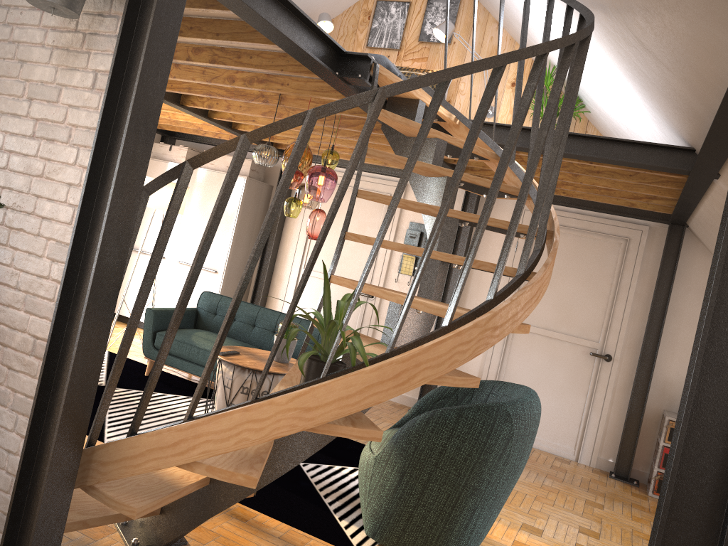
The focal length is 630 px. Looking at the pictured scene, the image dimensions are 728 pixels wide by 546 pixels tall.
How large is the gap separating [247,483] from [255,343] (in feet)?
11.7

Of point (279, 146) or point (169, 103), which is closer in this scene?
point (169, 103)

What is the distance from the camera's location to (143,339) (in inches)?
216

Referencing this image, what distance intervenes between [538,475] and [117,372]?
12.9 feet

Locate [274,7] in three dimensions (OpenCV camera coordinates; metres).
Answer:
(-0.40, -1.05, 2.78)

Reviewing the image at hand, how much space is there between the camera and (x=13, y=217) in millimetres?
2402

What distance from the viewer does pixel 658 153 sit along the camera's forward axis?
377 cm

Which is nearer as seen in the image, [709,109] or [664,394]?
[709,109]

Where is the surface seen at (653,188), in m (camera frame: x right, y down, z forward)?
(2.16, -0.43, 4.70)

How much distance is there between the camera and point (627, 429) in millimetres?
5716

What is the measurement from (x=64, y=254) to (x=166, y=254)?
17.0ft

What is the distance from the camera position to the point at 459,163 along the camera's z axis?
234 centimetres

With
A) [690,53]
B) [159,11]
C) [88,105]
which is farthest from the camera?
[690,53]

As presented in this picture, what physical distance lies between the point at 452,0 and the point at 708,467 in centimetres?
624

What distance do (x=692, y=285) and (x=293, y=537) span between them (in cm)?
432

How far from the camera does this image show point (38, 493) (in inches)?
85.4

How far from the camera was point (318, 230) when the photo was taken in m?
4.56

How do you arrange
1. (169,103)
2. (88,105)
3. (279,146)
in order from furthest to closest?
(279,146)
(169,103)
(88,105)

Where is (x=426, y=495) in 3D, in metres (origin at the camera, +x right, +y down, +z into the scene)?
(0.31, 1.22, 3.10)

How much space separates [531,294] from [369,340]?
2.38 feet

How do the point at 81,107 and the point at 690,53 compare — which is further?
the point at 690,53

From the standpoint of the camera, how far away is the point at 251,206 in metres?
7.18

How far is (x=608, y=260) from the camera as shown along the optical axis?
19.6 feet
